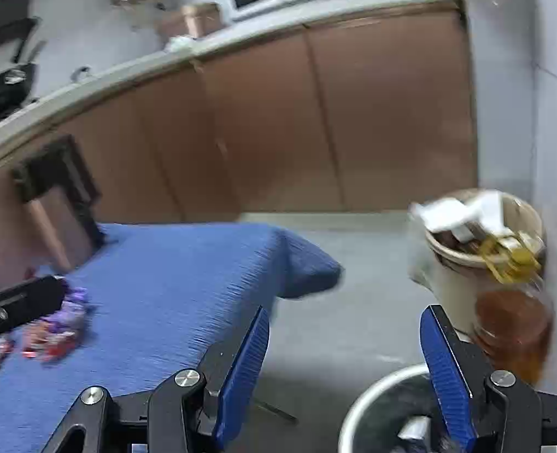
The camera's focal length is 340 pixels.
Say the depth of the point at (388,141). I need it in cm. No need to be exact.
It's about 95 centimeters away.
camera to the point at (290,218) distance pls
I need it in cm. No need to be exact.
Its depth is about 130 centimeters.
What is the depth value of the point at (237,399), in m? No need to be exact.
Roughly 0.08 meters.
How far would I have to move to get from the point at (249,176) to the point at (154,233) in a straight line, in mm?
711 millimeters or so.
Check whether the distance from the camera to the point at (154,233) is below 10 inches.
No
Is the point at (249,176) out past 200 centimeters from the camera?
No
